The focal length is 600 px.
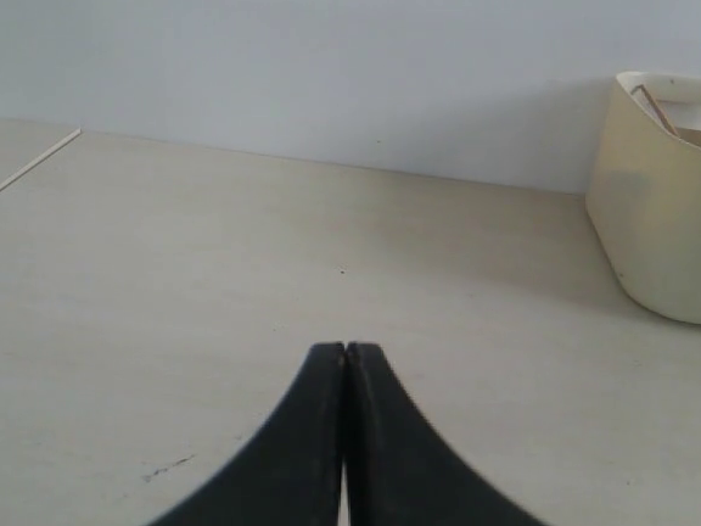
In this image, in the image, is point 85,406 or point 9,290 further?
point 9,290

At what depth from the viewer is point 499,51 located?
0.588 m

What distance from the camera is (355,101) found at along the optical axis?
63.6 cm

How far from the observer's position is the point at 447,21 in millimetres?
576

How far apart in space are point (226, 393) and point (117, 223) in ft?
0.769

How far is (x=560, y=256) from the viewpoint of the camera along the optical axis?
1.825 ft

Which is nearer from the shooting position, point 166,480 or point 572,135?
point 166,480

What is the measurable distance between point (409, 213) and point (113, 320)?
30.1cm

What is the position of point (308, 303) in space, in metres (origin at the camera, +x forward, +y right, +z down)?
(0.459, -0.032, 0.031)

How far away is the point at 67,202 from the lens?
1.811 ft

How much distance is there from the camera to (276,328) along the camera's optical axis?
43.2cm

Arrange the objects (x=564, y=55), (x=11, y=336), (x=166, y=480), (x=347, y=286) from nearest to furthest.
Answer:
(x=166, y=480)
(x=11, y=336)
(x=347, y=286)
(x=564, y=55)

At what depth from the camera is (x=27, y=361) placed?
0.382m

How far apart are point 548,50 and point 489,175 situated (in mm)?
146

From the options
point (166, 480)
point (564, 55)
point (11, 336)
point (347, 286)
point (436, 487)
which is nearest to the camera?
point (436, 487)

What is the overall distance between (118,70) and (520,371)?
521mm

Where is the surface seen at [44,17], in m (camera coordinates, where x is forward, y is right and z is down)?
(0.623, -0.324, -0.259)

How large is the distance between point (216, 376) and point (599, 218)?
1.303 ft

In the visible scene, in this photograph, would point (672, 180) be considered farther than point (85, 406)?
Yes

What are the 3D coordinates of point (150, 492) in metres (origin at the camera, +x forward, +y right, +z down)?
(0.315, -0.102, 0.116)

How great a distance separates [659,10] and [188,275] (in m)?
0.486

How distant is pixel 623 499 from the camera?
0.339m

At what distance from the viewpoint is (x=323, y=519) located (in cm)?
6.4
